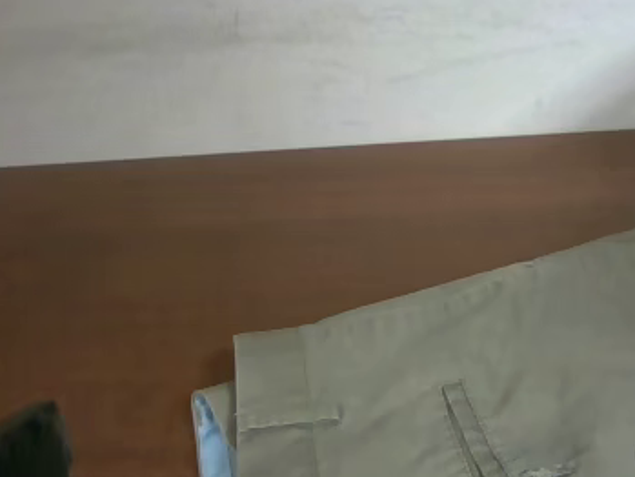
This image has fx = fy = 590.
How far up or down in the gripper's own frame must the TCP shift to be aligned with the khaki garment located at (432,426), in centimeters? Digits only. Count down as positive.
16.1
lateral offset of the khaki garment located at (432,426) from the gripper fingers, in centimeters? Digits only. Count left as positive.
-3.8
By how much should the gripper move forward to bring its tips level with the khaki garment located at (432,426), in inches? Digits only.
6.3
